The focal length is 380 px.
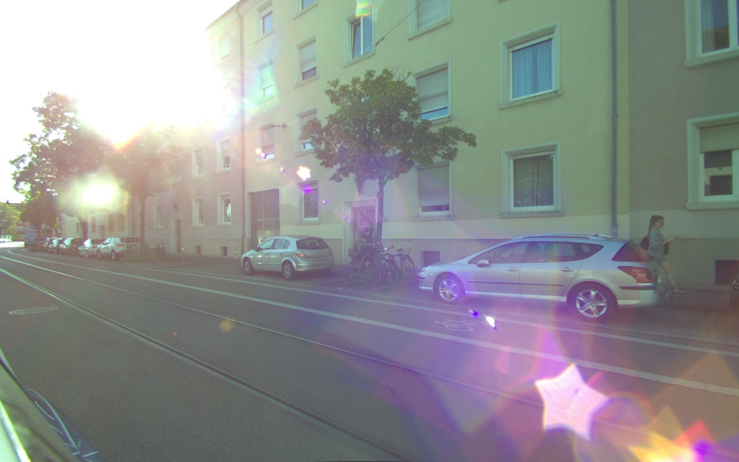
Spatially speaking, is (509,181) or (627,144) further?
(509,181)

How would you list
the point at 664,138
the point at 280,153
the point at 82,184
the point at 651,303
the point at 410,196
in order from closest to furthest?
the point at 651,303 < the point at 664,138 < the point at 410,196 < the point at 280,153 < the point at 82,184

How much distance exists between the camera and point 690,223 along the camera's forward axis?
8613mm

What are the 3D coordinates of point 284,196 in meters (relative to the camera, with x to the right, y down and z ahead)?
(-3.84, -1.59, 18.65)

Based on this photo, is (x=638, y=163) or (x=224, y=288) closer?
(x=638, y=163)

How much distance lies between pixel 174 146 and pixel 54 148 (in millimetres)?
10908

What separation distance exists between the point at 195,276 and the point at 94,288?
3.79 metres

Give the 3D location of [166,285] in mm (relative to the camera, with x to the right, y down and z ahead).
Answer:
(-6229, 1702, 12139)

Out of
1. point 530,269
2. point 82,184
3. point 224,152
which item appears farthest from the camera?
point 82,184

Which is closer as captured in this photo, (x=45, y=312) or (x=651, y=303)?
(x=651, y=303)

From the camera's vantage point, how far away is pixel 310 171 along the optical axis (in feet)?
57.0

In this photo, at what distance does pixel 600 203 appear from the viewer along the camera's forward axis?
9767 millimetres

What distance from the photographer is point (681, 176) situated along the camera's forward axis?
344 inches

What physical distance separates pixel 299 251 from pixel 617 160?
9.20 m

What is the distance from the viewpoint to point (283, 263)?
1291 centimetres

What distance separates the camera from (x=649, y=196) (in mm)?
9095

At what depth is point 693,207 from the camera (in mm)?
8538

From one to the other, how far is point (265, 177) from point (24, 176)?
967 inches

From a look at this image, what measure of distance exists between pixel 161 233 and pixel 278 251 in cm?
2000

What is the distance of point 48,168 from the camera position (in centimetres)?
2916

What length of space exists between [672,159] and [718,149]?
2.61 ft

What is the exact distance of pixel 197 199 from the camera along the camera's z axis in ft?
81.6

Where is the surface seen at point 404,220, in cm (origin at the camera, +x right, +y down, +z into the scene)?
(147, -33, 1386)
